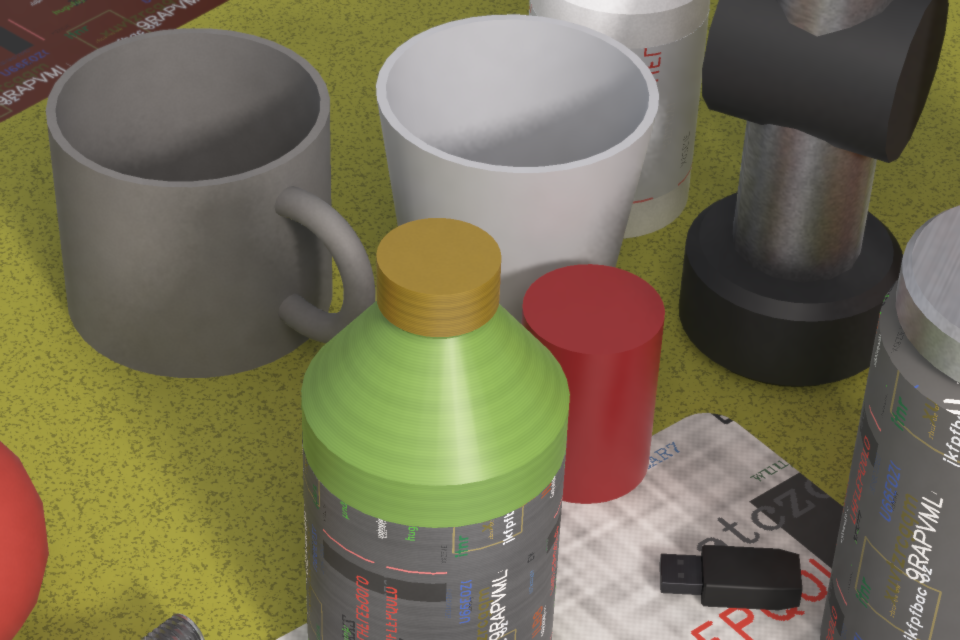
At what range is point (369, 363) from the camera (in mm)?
543

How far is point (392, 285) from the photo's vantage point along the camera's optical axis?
52.9 centimetres

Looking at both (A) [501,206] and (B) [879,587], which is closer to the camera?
(B) [879,587]

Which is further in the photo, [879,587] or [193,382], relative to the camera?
[193,382]

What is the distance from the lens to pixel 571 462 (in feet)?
2.19

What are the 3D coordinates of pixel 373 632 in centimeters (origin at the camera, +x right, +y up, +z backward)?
(-2.7, -8.0, -57.6)

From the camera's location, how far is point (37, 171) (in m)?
0.80

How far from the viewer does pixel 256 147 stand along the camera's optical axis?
2.502 ft

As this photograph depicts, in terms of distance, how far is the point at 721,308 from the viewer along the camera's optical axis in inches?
28.10

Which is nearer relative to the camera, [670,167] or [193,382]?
[193,382]

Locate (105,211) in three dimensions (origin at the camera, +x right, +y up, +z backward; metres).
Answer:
(-0.115, 0.033, -0.685)

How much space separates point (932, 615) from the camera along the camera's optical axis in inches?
22.44

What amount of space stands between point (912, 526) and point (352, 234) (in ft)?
0.67

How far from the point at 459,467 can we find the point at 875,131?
0.634 feet

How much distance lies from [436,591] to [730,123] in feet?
1.09

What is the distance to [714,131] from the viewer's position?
837 millimetres

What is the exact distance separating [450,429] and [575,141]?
8.45 inches
